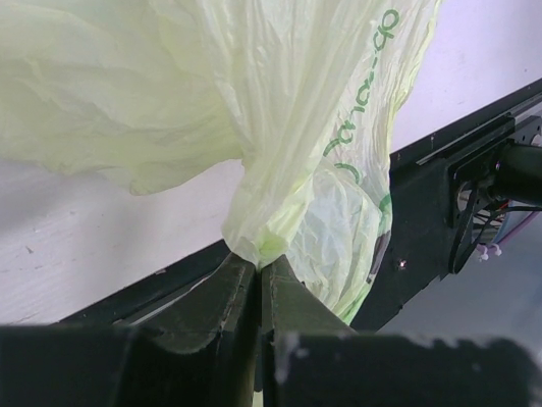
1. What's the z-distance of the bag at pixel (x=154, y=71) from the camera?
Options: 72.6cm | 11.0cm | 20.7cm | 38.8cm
20.7cm
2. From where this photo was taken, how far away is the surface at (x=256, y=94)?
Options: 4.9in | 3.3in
4.9in
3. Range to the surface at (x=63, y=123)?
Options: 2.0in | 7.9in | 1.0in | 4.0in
7.9in
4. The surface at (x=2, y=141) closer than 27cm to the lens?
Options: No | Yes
Yes
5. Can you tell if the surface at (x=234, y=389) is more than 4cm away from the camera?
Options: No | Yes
Yes
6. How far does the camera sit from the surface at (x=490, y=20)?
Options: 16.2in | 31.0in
16.2in
